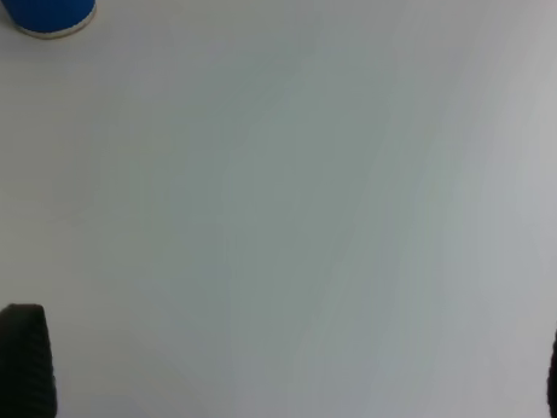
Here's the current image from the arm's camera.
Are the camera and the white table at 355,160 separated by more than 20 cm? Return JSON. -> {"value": true}
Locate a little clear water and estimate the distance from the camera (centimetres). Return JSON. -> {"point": null, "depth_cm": null}
